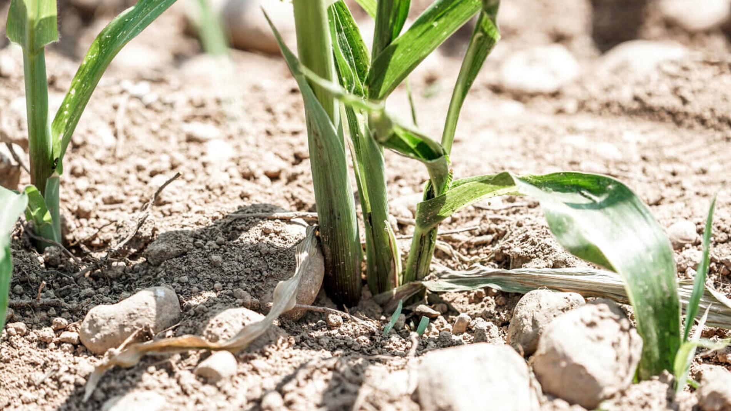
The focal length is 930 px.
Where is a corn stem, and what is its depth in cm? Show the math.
Location: (42, 141)
Endpoints: (31, 52), (49, 243)
Size in pixels = √((49 − 31)² + (243 − 52)²) = 192 px
Real size ≈ 11.2 cm
Distance from the camera = focal length × real size ÷ size in pixels = 930 × 11.2 ÷ 192 = 54.2 cm
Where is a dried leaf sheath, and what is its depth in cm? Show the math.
Location: (230, 345)
Endpoints: (85, 390), (316, 250)
Size in pixels = √((316 − 85)² + (390 − 250)²) = 270 px
Real size ≈ 13.9 cm
Distance from the camera = focal length × real size ÷ size in pixels = 930 × 13.9 ÷ 270 = 47.9 cm
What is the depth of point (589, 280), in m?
0.53
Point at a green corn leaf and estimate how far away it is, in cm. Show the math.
Location: (329, 191)
Endpoints: (266, 14), (351, 303)
Size in pixels = √((351 − 266)² + (303 − 14)²) = 301 px
Real size ≈ 16.9 cm
Distance from the camera = focal length × real size ÷ size in pixels = 930 × 16.9 ÷ 301 = 52.2 cm
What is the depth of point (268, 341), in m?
0.50
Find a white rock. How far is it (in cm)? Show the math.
Location: (588, 354)
Endpoints: (542, 386), (630, 324)
Size in pixels = √((630 − 542)² + (386 − 324)²) = 108 px
Real size ≈ 5.2 cm
Distance from the camera = focal length × real size ÷ size in pixels = 930 × 5.2 ÷ 108 = 44.8 cm
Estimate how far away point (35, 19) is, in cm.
52.7
